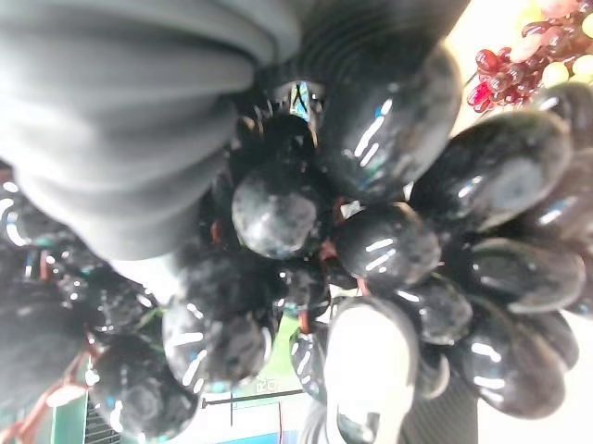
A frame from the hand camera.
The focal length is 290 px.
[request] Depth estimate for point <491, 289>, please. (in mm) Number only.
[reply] 78
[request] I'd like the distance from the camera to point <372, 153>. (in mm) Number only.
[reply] 67
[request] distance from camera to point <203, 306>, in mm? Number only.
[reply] 71
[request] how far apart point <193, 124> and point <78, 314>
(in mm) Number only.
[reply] 68
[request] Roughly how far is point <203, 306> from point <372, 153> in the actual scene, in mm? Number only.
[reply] 53
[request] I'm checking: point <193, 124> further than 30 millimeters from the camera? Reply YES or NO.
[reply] YES.
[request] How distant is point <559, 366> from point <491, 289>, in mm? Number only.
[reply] 23
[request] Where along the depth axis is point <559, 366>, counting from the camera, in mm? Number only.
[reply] 71
